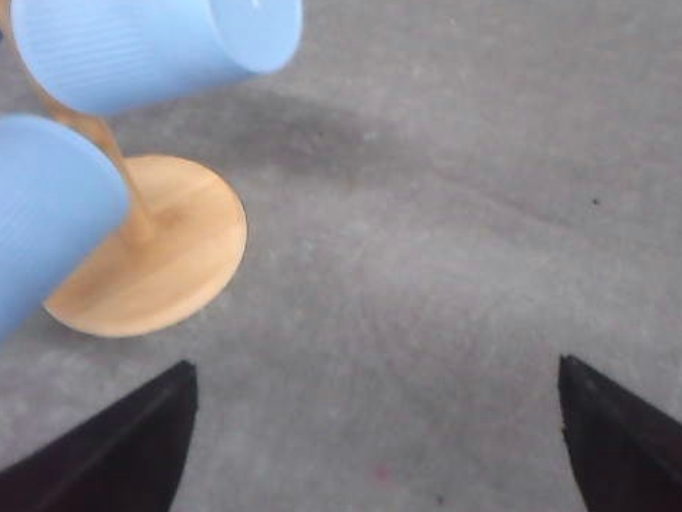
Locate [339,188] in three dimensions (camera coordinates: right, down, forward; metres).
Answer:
(-0.001, -0.053, 0.512)

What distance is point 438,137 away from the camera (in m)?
0.54

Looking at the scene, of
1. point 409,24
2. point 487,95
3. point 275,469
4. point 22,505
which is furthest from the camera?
point 409,24

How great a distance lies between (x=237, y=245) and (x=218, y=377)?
0.10 m

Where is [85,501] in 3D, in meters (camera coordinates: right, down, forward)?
(-0.032, 0.031, 0.088)

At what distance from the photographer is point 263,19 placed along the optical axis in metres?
0.26

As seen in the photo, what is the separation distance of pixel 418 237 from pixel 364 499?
186 mm

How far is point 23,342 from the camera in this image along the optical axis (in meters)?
0.45

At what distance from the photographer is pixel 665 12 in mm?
613

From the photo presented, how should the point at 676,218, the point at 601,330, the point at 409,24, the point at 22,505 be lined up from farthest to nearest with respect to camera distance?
1. the point at 409,24
2. the point at 676,218
3. the point at 601,330
4. the point at 22,505

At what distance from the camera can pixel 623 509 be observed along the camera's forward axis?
0.323ft

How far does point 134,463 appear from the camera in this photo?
0.10m

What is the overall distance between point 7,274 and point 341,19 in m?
0.43

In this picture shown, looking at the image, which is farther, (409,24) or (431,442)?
(409,24)

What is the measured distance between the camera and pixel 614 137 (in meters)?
0.53

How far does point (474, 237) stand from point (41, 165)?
29.6 cm

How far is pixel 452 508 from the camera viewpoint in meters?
0.39

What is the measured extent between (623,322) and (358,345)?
181mm

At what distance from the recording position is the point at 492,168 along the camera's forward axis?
518 millimetres

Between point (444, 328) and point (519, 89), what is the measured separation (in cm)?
24.3

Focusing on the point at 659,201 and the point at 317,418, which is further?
the point at 659,201

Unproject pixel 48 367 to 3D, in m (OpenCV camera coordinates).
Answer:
(-0.188, 0.071, 0.441)

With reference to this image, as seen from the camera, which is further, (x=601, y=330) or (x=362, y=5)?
(x=362, y=5)
